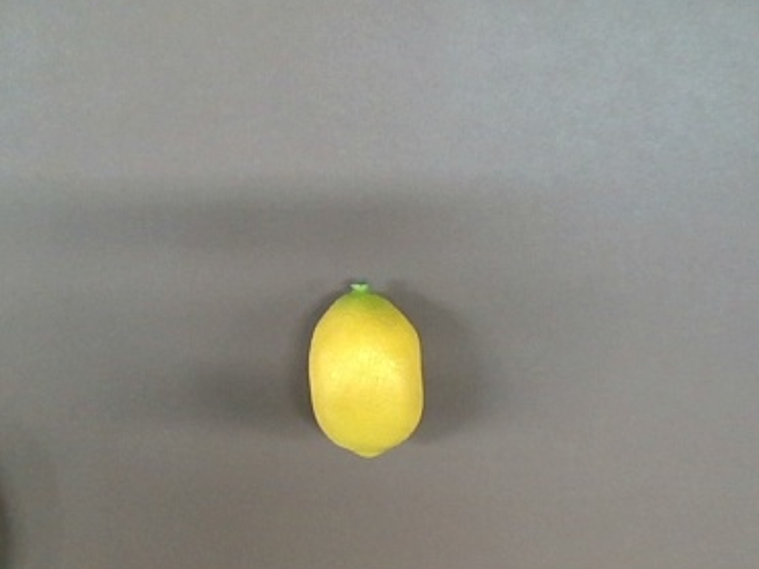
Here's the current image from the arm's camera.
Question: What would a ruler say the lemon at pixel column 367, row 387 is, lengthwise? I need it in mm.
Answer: 93

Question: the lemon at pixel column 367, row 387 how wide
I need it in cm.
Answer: 5.7

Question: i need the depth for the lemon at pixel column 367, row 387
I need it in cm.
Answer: 39.7

